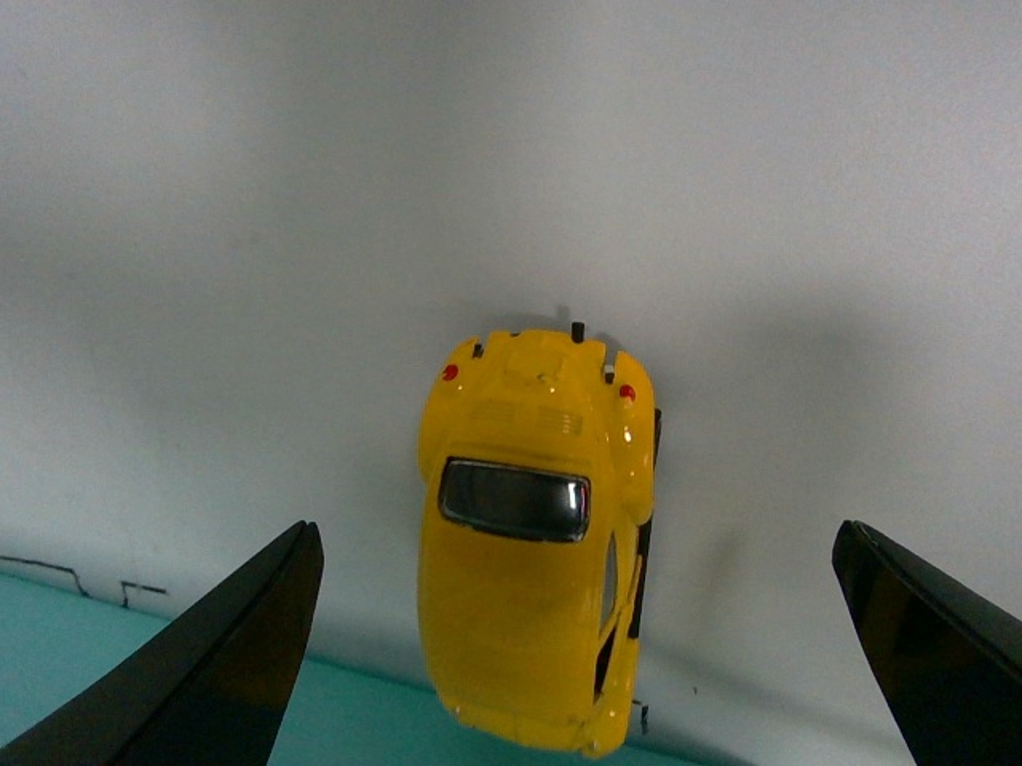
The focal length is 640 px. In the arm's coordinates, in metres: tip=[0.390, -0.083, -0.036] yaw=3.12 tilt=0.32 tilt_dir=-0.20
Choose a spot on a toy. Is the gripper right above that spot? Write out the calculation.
Toy: pixel (534, 560)
Spot straight below the gripper: (566, 526)
Offset right in the picture ≈ -0.003 m
Offset up in the picture ≈ -0.001 m
Picture right, in the arm's axes = (cos(yaw), sin(yaw)) = (cos(3.12), sin(3.12)) = (-1.000, 0.022)
Picture up, in the arm's axes = (-sin(yaw), cos(yaw)) = (-0.022, -1.000)
Move = offset right × picture right + offset up × picture up = -0.003 × (-1.000, 0.022) + (-0.001) × (-0.022, -1.000) = (0.003, 0.001) m
Goal = tip + move = (0.390, -0.083) + (0.003, 0.001) = (0.393, -0.082) m
Distance to move = √(0.003² + 0.001²) = 0.003 m
Lined up (within 0.02 m)? 0.003 < 0.02, so yes
